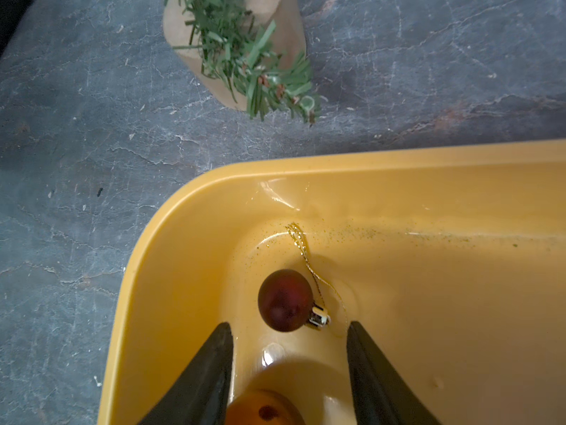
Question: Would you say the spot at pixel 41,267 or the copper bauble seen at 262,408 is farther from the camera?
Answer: That would be the spot at pixel 41,267.

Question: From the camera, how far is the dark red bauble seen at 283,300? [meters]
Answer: It's 0.113 meters away.

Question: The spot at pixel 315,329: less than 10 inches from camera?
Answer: Yep.

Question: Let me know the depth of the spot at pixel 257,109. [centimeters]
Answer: Somewhere near 10.6 centimeters.

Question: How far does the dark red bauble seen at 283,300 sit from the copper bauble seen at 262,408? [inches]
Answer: Estimated: 1.8 inches.

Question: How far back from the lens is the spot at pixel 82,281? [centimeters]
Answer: Looks like 19.1 centimeters.

